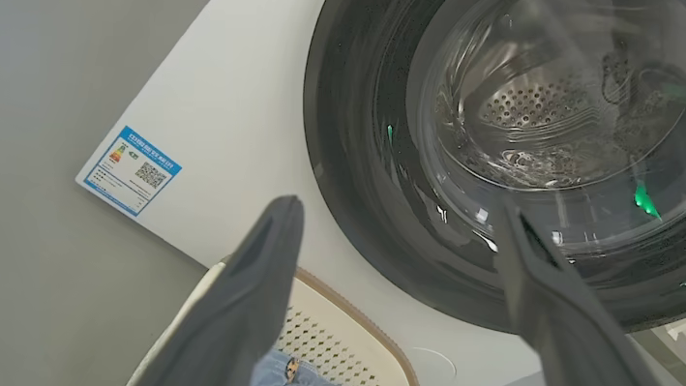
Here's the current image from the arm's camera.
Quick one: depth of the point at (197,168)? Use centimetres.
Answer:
roughly 50.5 cm
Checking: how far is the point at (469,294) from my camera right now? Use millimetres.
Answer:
roughly 495 mm
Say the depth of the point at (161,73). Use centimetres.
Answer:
roughly 44.4 cm
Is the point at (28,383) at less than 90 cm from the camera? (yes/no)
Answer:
yes
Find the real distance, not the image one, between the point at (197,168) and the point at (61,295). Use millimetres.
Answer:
roughly 172 mm
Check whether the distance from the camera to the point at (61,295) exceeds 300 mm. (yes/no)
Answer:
yes
